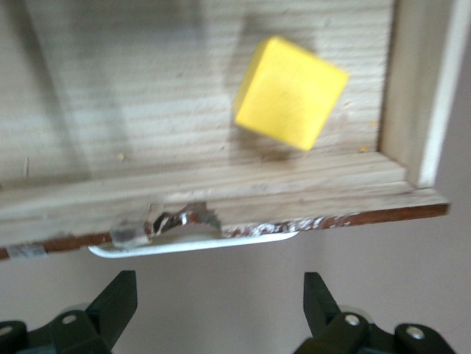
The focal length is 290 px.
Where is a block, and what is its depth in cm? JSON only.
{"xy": [290, 90], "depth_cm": 21.2}
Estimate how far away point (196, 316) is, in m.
0.41
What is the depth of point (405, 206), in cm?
21.5
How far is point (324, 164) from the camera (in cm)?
27.5
